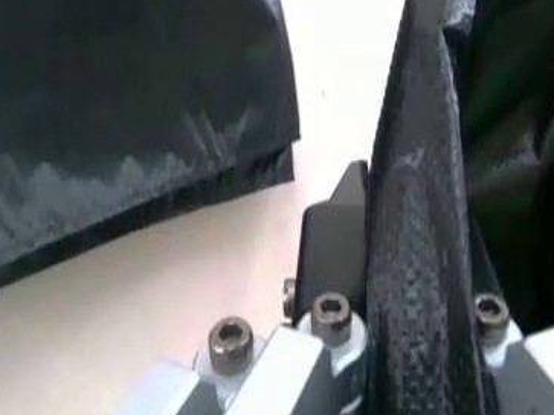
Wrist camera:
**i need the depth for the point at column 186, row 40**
14.6in

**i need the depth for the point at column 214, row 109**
15.1in

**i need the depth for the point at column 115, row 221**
14.0in

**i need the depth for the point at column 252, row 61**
15.6in

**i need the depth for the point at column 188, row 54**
14.6in

